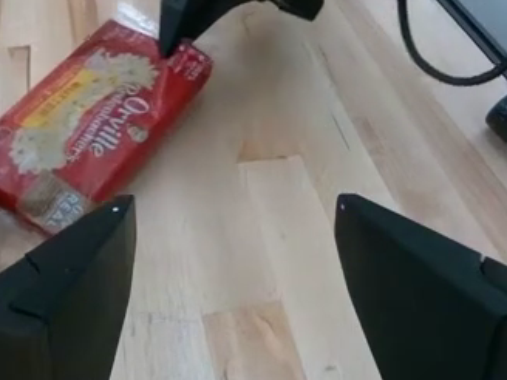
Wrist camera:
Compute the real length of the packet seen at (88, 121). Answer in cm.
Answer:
14.0 cm
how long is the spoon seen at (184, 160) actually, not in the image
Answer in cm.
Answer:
spoon not visible
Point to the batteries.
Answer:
not in this picture
